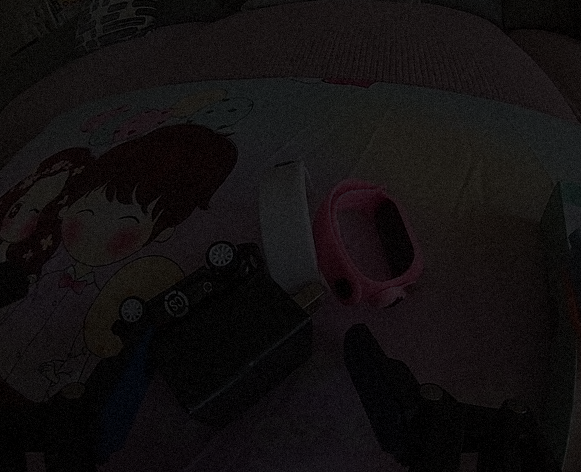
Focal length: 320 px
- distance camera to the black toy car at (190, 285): 0.123 m
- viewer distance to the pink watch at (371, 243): 0.153 m
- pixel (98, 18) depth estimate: 0.709 m
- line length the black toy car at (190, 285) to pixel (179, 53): 0.513 m
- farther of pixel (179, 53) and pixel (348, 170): pixel (179, 53)
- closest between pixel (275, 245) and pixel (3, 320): pixel (275, 245)
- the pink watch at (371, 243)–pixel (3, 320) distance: 0.241 m
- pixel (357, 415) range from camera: 0.107 m
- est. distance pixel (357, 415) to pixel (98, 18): 1.140 m
